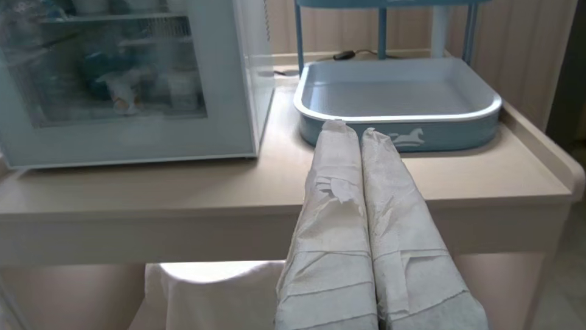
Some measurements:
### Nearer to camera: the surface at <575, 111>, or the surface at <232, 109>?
surface at <232, 109>

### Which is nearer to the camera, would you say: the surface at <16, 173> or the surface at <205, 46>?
surface at <205, 46>

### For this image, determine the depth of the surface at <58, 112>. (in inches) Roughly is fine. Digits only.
23

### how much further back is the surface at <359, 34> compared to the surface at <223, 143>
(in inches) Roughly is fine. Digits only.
18

